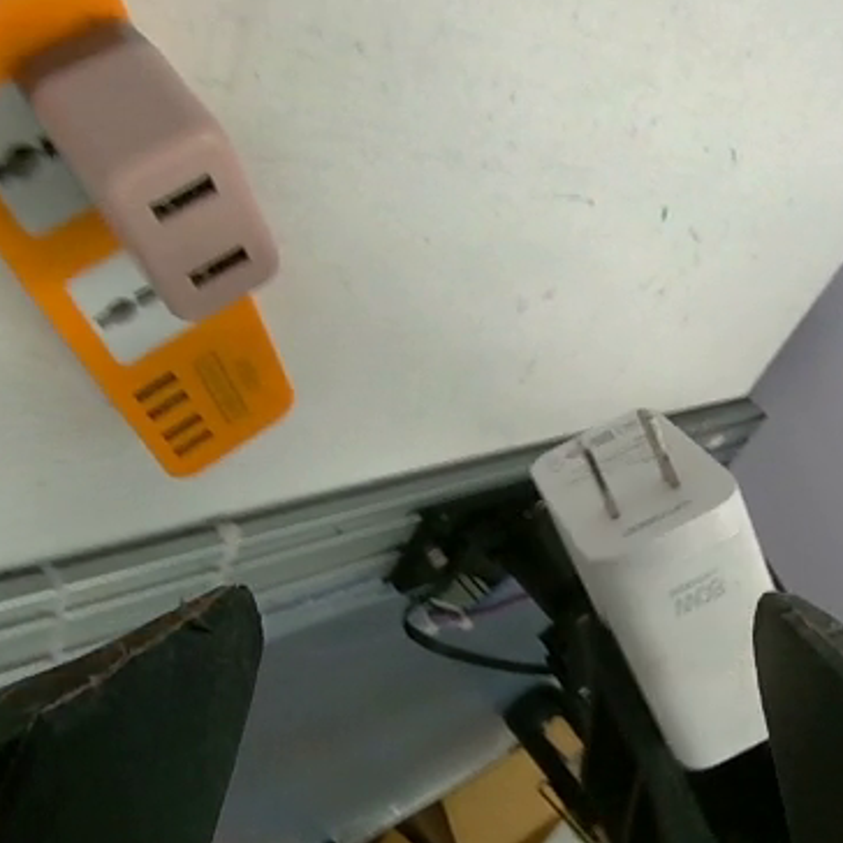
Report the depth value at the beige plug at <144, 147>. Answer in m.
0.159
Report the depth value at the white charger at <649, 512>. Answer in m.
0.165
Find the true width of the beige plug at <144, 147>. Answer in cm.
2.6
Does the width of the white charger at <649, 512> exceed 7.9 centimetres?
No.
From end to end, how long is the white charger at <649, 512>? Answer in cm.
7.2
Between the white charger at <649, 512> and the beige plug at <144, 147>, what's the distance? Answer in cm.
11.1
